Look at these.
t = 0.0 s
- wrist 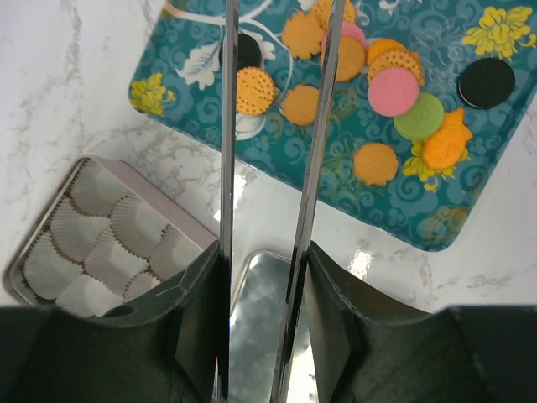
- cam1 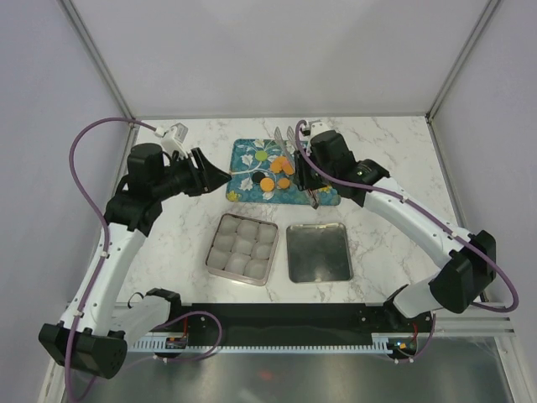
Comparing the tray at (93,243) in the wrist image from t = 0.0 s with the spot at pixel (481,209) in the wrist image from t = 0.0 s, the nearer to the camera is the spot at pixel (481,209) in the wrist image from t = 0.0 s.
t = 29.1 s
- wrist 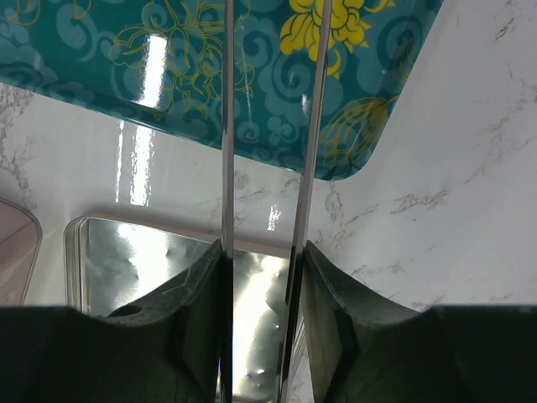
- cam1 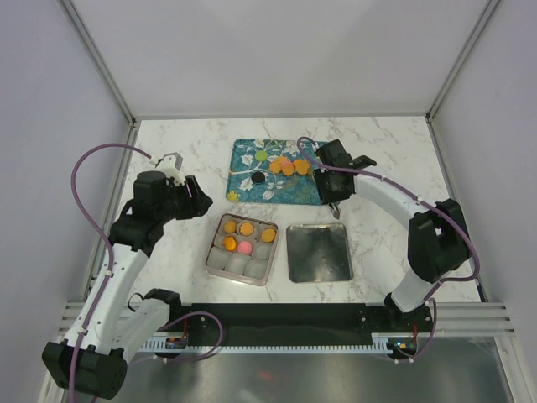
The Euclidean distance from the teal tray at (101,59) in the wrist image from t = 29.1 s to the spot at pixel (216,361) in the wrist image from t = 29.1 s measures 17 centimeters.
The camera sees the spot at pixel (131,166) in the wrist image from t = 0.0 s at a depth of 39 centimeters.
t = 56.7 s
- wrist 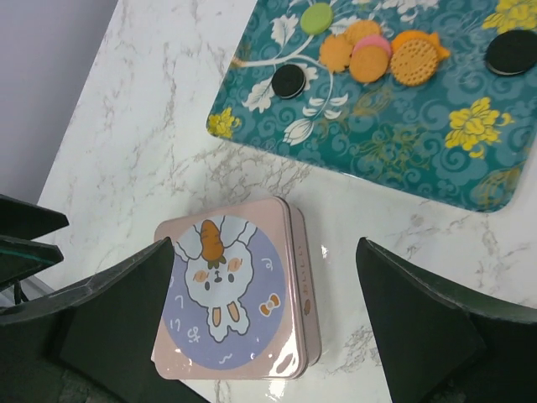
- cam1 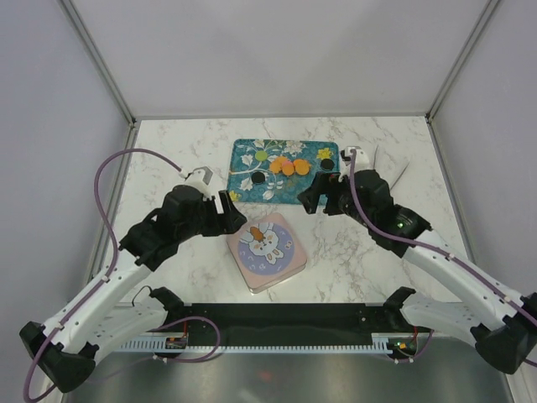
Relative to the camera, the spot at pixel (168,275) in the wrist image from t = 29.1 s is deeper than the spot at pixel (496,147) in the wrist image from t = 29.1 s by 4 centimeters.
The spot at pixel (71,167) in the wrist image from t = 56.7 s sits 62 centimeters from the camera.
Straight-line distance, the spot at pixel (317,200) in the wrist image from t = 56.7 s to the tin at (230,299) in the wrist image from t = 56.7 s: 15 centimeters.
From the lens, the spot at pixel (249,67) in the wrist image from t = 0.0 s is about 33 centimeters away.
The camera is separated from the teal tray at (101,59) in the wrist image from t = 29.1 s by 18 centimeters.
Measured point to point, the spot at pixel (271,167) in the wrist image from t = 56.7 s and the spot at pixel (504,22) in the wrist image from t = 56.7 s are 30 centimeters apart.
